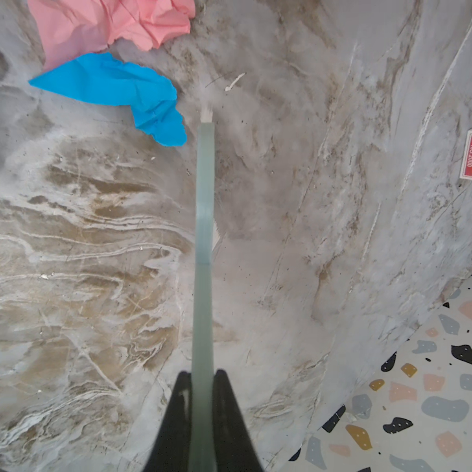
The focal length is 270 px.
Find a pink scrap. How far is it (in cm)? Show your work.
Position in the image: (80, 26)
Edge pixels: (39, 35), (179, 35)
Size in the image = 179 - 39 = 140 px
Real size ≈ 7.3 cm
Distance from the camera = focal length · real size / size in the image = 270 · 7.3 / 140 = 14.1 cm
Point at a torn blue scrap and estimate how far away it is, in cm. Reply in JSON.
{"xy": [96, 79], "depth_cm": 14.7}
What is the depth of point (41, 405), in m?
0.207
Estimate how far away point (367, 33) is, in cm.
21.9
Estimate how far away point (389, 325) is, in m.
0.407
